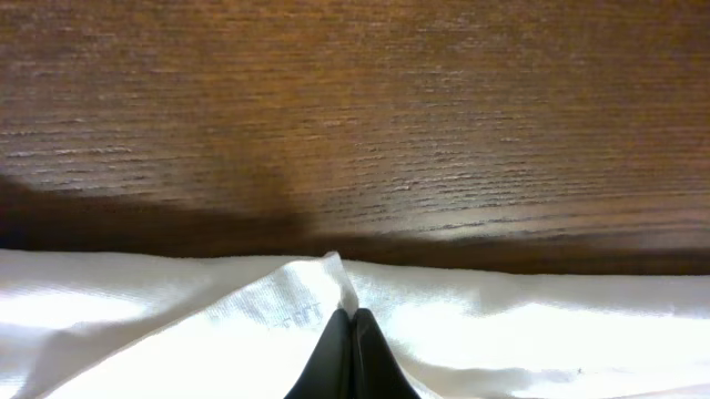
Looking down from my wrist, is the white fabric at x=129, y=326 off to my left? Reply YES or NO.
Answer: YES
